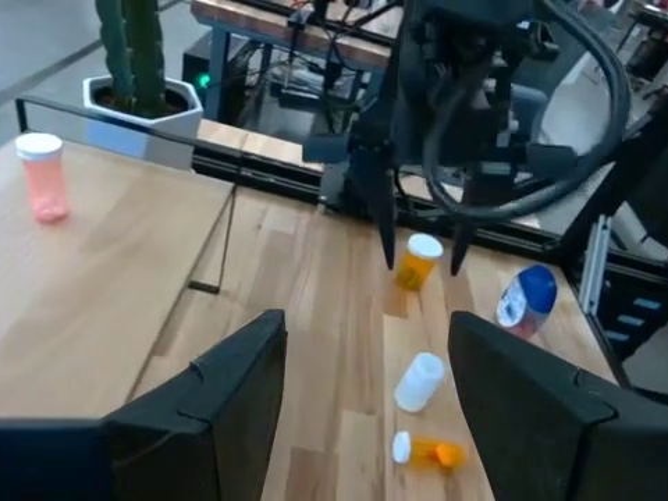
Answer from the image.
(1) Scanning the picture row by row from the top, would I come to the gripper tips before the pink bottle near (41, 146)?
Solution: no
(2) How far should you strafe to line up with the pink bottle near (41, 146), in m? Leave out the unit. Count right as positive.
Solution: -0.213
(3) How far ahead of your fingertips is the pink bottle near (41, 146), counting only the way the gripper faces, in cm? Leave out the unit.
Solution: 21.5
